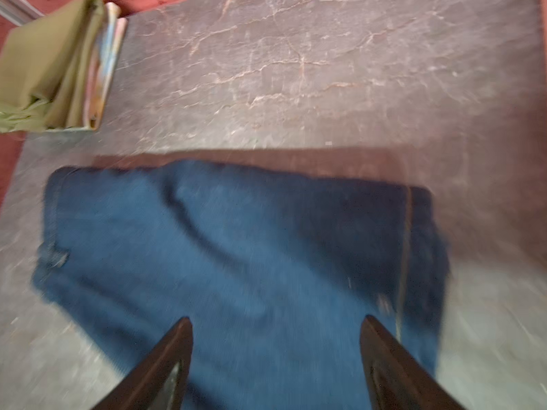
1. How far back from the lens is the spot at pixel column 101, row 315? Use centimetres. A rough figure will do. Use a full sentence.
The distance between the lens and the spot at pixel column 101, row 315 is 25 cm.
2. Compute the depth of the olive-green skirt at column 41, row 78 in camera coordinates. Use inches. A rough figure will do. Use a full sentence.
The range from the camera to the olive-green skirt at column 41, row 78 is 13 in.
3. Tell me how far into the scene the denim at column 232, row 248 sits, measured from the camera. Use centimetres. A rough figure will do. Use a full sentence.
The denim at column 232, row 248 is at a depth of 20 cm.
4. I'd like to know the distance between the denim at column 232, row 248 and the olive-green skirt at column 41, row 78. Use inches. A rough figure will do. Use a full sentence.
The distance of the denim at column 232, row 248 from the olive-green skirt at column 41, row 78 is about 15 in.
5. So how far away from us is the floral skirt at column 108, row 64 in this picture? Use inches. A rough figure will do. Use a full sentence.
The floral skirt at column 108, row 64 has a depth from the camera of 15 in.
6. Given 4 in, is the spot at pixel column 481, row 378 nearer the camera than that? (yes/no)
No.
